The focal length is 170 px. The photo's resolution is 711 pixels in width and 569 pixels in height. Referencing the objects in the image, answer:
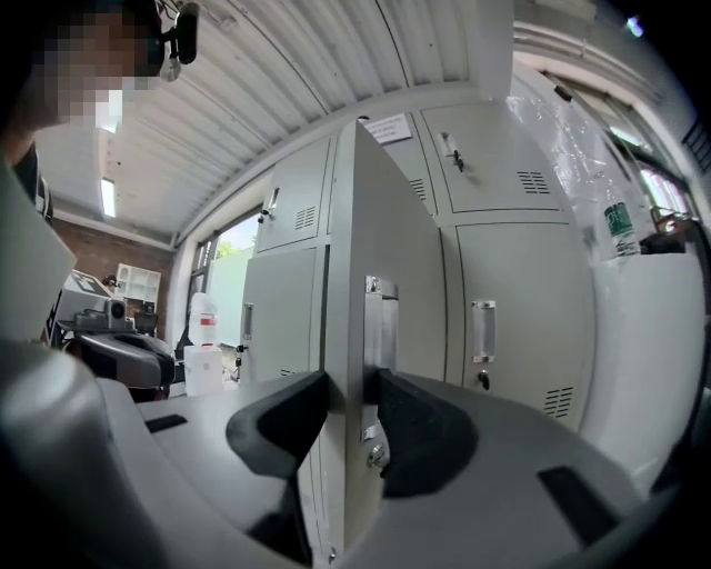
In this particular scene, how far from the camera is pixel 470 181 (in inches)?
11.06

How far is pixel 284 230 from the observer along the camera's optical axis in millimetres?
480

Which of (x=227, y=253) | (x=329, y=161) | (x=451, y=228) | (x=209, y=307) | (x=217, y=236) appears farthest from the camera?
(x=217, y=236)

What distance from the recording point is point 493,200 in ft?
0.842

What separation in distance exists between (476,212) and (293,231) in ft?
1.495

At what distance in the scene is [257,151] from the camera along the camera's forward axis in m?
1.414

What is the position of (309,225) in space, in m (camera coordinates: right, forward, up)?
(-0.126, 0.439, 0.172)

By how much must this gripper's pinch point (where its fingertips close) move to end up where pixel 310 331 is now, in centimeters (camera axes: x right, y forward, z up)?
(-9.6, 27.0, -5.0)

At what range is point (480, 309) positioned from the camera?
245mm

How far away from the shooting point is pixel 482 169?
0.271 meters

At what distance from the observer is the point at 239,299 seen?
1793 mm

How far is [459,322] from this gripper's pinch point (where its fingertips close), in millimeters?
239

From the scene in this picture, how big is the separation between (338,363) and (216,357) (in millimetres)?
1664

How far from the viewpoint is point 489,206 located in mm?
260

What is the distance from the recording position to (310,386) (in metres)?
0.079

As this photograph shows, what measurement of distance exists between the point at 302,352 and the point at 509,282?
44.7cm

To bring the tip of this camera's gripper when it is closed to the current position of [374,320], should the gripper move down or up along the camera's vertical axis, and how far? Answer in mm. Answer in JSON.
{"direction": "up", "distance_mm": 32}

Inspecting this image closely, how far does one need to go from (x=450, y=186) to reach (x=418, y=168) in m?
0.092

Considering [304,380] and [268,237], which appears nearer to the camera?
[304,380]

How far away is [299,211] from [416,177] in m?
0.337

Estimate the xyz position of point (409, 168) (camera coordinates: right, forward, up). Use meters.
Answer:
(0.131, 0.344, 0.287)

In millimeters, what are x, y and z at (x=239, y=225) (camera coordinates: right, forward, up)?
(-1726, 2141, 933)

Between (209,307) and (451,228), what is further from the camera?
(209,307)

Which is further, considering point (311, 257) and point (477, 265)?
point (311, 257)

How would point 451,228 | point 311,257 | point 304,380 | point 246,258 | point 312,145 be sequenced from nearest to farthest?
point 304,380 < point 451,228 < point 311,257 < point 312,145 < point 246,258

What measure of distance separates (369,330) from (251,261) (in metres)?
0.534

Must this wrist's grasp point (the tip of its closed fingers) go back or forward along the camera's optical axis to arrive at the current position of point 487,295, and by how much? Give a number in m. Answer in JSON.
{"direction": "forward", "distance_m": 0.138}
